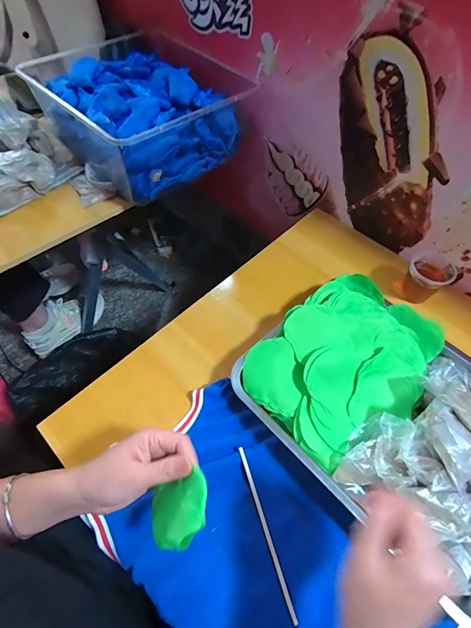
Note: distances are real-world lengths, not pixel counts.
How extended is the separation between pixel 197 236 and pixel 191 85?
0.66 m

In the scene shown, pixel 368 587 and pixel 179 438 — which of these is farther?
pixel 179 438

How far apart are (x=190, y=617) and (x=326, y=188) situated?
0.67 meters

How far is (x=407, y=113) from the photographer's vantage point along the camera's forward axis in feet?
1.57

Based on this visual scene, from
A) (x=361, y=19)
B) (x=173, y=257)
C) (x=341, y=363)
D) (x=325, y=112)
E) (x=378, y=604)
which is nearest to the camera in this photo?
(x=378, y=604)

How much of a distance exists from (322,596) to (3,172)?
78.3cm

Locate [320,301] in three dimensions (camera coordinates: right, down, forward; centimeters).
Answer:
(12.3, -1.8, 47.5)

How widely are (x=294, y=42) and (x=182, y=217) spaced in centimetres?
76.4

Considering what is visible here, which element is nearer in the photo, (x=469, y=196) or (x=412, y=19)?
(x=412, y=19)

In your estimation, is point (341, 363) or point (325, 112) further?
point (325, 112)

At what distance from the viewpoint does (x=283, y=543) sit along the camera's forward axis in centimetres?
35.7

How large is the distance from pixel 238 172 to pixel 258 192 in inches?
3.88

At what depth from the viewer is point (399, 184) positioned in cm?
54.1

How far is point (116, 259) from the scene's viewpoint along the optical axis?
1.23 meters

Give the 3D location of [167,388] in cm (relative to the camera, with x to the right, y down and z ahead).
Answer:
(-10.2, 11.2, 49.7)

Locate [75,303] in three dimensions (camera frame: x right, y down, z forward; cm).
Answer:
(-49.2, -3.2, 101.2)

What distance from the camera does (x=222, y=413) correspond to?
0.42m

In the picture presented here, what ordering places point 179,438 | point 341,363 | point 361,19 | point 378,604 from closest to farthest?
1. point 378,604
2. point 179,438
3. point 341,363
4. point 361,19

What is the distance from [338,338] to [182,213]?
95.5 centimetres

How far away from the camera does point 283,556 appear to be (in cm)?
35.1

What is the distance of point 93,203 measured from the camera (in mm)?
605

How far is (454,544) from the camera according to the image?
333 millimetres

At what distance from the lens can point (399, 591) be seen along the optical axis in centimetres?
22.3
